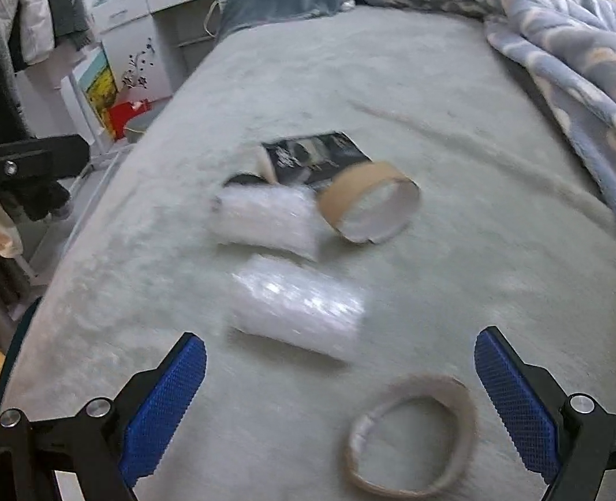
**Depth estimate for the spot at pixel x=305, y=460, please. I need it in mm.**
~125 millimeters.

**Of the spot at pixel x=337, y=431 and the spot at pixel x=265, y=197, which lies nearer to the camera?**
The spot at pixel x=337, y=431.

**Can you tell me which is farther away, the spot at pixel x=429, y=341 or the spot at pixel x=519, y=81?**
The spot at pixel x=519, y=81.

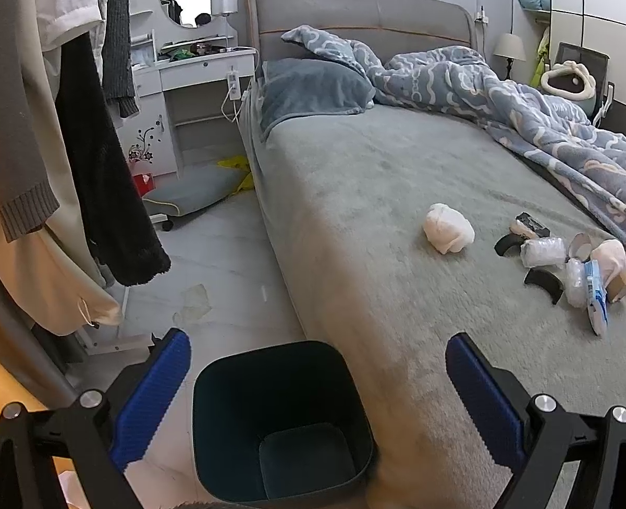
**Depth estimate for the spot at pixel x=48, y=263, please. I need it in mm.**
~387 millimeters.

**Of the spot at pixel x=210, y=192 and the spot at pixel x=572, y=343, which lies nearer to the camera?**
The spot at pixel x=572, y=343.

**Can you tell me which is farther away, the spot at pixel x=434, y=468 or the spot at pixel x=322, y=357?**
The spot at pixel x=322, y=357.

